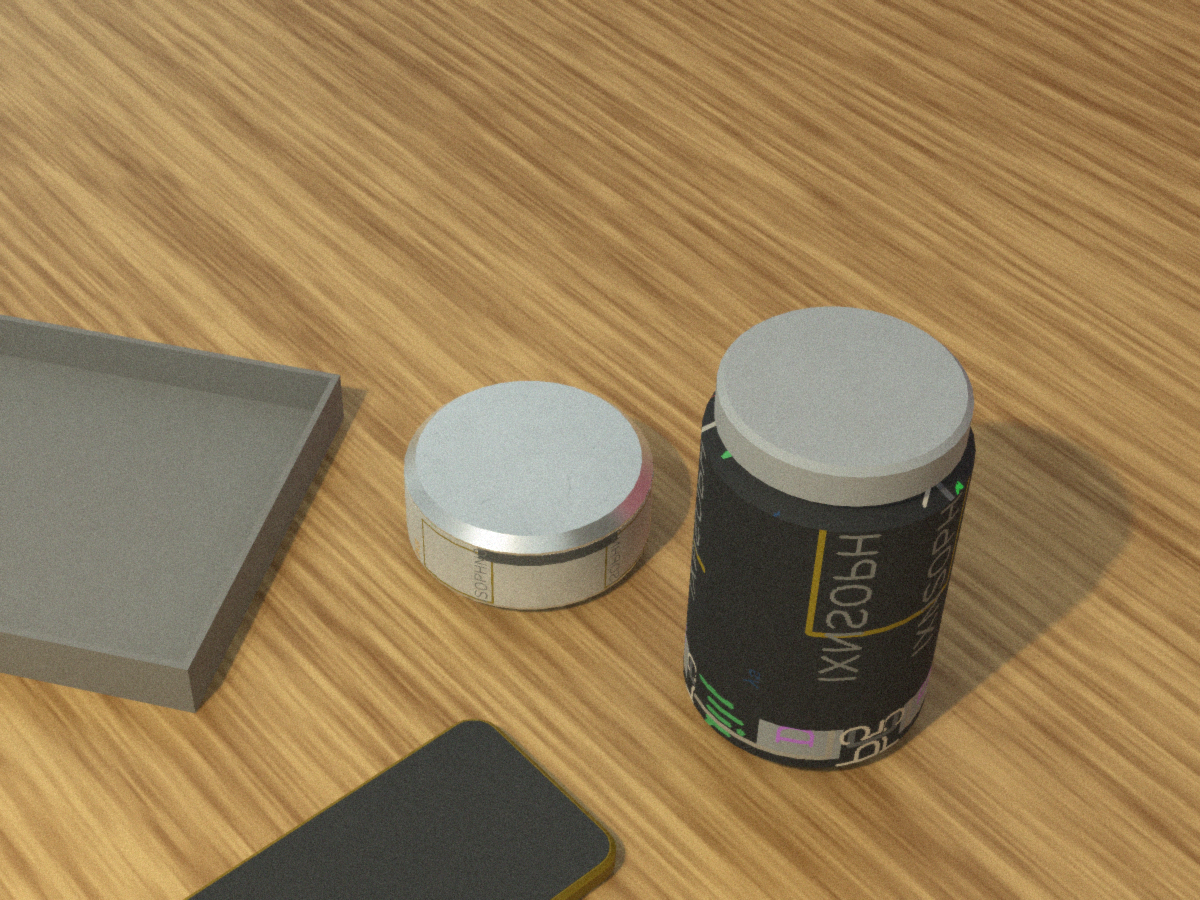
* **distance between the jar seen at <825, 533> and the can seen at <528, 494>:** 14.3 centimetres
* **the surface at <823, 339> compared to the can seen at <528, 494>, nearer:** the surface at <823, 339>
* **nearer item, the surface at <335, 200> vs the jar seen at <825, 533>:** the jar seen at <825, 533>
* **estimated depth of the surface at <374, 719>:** 62.7 centimetres
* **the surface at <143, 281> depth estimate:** 78.8 centimetres
